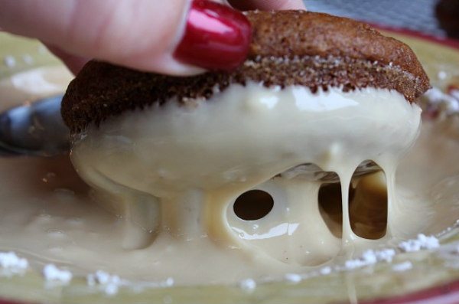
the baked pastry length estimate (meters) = 0.07
